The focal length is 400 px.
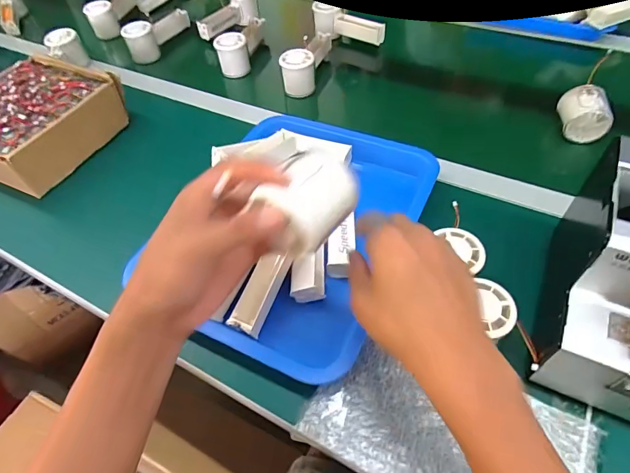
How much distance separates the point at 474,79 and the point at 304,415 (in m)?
1.036

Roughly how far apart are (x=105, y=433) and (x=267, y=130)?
42.5 centimetres

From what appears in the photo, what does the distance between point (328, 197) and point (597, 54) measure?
93.2 cm

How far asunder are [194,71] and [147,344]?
0.779 meters

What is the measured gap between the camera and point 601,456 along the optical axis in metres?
0.323

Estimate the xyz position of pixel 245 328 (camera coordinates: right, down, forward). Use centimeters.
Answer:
(-6.6, 8.7, 37.7)

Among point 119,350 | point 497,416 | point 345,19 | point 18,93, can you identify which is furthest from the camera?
point 345,19

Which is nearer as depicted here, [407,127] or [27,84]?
[27,84]

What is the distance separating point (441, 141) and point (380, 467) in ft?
3.338

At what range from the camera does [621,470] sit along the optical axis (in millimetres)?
315

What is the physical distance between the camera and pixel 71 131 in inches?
22.67

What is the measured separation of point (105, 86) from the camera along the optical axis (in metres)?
0.604

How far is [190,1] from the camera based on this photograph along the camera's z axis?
3.415 ft

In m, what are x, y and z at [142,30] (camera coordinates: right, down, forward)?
(-0.340, -0.405, 0.788)

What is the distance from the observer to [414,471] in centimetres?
32.3

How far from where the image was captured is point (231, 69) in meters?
0.749

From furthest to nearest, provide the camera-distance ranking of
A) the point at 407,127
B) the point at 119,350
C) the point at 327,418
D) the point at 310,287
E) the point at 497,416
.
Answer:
1. the point at 407,127
2. the point at 310,287
3. the point at 327,418
4. the point at 119,350
5. the point at 497,416

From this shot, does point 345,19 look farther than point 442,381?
Yes

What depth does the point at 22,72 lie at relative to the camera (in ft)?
2.122

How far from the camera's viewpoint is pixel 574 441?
33.0 cm

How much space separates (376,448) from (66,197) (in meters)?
0.555

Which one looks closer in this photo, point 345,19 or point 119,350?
point 119,350

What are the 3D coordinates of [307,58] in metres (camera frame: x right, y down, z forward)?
(-0.012, -0.292, 0.658)
